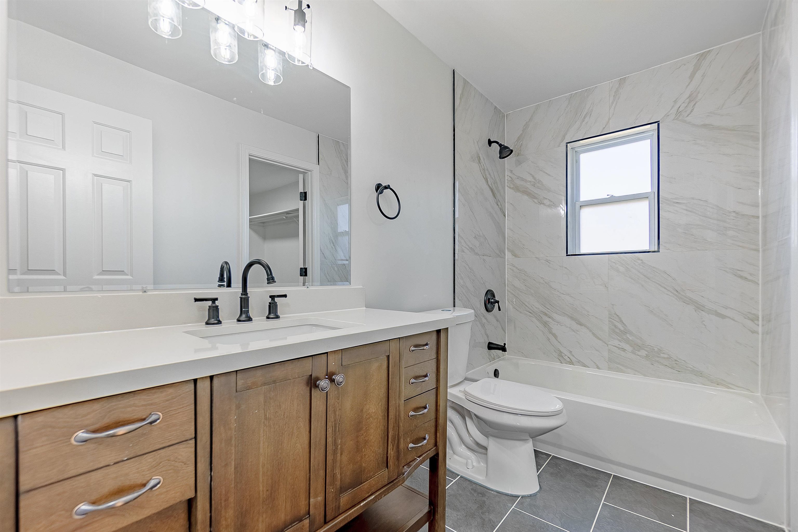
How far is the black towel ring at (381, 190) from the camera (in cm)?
190.0
